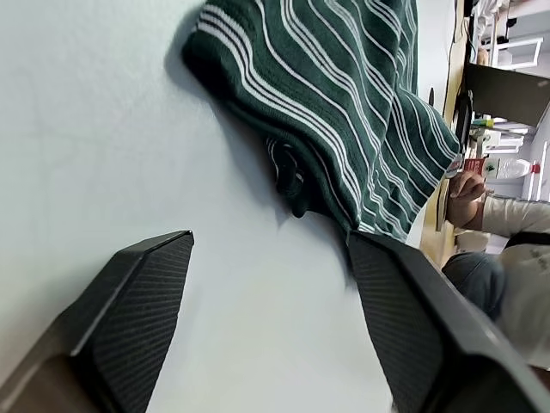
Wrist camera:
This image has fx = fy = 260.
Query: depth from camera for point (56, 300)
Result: ~3.1 inches
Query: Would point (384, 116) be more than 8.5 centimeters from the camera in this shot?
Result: Yes
